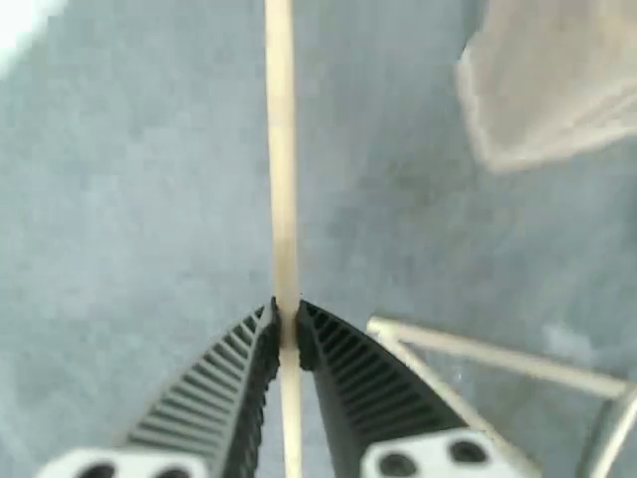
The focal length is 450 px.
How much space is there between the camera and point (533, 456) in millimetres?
249

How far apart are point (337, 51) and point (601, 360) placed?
0.229m

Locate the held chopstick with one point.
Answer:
[282, 179]

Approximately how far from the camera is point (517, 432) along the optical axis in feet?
0.825

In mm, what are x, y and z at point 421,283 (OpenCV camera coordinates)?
(61, 25, 263)

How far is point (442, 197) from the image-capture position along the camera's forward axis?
26.0 cm

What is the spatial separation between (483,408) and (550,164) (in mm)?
141

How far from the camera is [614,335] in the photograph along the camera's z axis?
0.242 metres

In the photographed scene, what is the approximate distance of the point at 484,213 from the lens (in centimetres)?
25.5

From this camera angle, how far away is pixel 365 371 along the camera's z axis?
0.324 ft

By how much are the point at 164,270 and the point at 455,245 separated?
0.184 m

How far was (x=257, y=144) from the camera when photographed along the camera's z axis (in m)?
0.282

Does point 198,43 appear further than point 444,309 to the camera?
Yes

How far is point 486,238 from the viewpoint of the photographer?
0.838 feet

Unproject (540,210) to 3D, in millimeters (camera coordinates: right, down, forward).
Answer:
(124, -16, 249)

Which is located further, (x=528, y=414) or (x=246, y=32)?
(x=246, y=32)

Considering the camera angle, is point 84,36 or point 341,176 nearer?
point 341,176

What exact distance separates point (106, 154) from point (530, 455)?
32.0 cm
